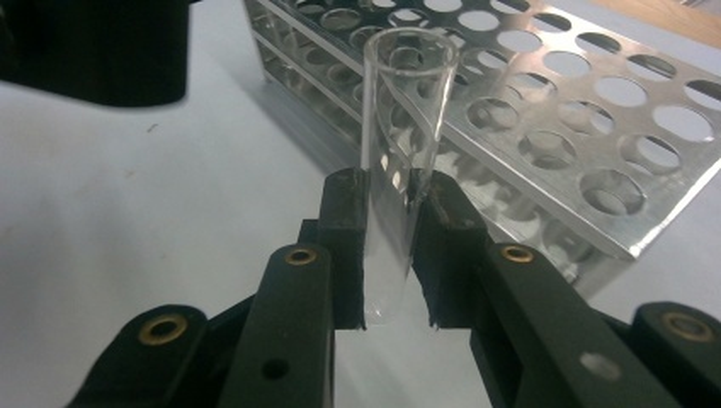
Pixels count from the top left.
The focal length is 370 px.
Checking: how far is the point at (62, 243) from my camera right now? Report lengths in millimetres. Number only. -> 194
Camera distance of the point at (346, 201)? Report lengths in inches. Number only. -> 3.4
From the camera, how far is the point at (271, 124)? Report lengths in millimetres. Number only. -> 244
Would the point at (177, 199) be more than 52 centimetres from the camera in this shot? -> No.
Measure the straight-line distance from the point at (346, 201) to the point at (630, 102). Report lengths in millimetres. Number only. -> 119
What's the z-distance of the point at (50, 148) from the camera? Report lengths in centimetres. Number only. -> 23.6
